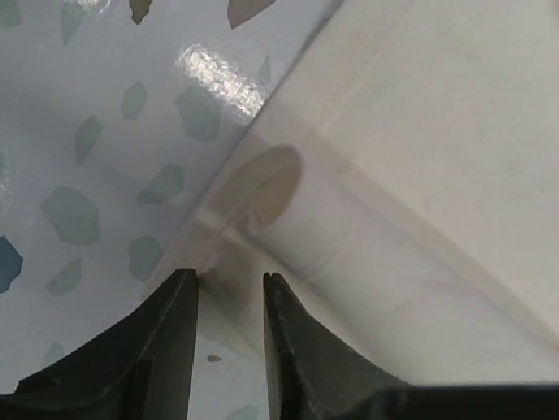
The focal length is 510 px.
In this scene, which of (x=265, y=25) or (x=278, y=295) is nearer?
(x=278, y=295)

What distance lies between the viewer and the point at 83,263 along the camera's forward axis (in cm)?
15.8

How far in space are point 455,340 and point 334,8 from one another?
13.5 cm

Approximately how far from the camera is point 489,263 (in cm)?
20.4

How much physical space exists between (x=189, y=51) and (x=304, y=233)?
0.231 feet

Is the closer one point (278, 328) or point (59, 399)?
point (59, 399)

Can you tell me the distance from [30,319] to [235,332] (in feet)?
0.223

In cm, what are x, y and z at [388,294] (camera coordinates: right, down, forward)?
(4.0, 3.1, 19.0)

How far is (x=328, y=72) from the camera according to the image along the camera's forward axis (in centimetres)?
16.4

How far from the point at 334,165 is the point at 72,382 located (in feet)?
0.392

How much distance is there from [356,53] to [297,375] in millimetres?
117

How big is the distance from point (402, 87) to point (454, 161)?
0.035 m

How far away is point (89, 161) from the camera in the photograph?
150mm

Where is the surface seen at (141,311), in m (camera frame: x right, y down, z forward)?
(-0.030, 0.022, 0.108)

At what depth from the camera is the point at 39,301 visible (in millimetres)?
157

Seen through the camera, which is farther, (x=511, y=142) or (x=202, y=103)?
(x=511, y=142)

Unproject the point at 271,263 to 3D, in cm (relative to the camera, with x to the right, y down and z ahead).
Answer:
(-0.3, 1.8, 17.5)

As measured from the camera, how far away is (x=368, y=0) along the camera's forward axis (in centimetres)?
16.1

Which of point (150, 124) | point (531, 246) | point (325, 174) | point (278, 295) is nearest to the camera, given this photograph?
point (278, 295)

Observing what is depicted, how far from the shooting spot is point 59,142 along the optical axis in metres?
0.146

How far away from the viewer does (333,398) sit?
67mm

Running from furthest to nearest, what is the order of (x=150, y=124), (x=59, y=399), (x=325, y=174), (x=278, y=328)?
1. (x=325, y=174)
2. (x=150, y=124)
3. (x=278, y=328)
4. (x=59, y=399)

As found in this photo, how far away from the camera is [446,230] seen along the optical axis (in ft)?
0.636
